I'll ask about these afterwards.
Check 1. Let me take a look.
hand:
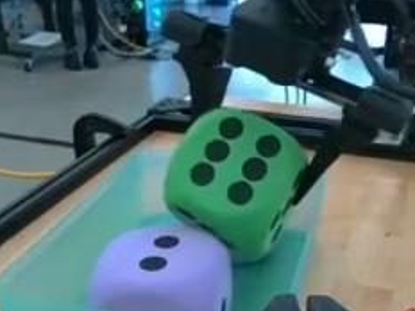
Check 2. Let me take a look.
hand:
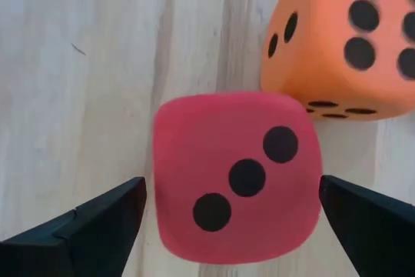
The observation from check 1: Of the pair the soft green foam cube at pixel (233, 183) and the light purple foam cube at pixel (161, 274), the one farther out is the soft green foam cube.
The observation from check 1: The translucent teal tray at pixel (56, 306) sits thirty-three centimetres from the camera.
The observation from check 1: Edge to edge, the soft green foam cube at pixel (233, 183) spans nine centimetres.
